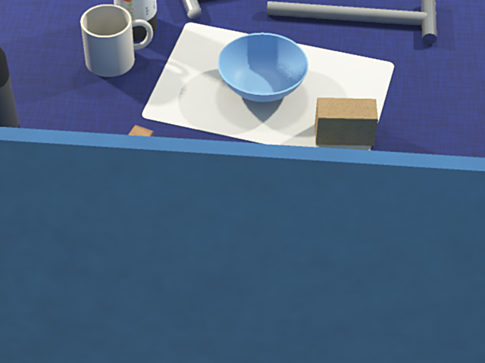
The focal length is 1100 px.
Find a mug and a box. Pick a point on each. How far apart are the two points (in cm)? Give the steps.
Mug: at (113, 48), depth ≈ 190.5 cm
Box: at (345, 121), depth ≈ 180.6 cm
Offset in the image plane ≈ 41.5 cm
Depth offset = 190.5 − 180.6 = 9.9 cm
Total distance = √(offset in the image plane² + depth offset²) = √(41.5² + 9.9²) = 42.7 cm
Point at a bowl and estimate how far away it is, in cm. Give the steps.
Location: (263, 66)
Edge pixels: (218, 67), (308, 67)
Span in pixels = 308 − 218 = 90 px
Actual span ≈ 15.5 cm
Depth = focal length × actual span ÷ span in pixels = 1100 × 15.5 ÷ 90 = 189.4 cm
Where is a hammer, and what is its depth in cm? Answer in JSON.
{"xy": [364, 15], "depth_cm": 204.5}
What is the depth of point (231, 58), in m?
1.94
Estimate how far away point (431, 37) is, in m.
2.01
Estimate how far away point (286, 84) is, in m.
1.94
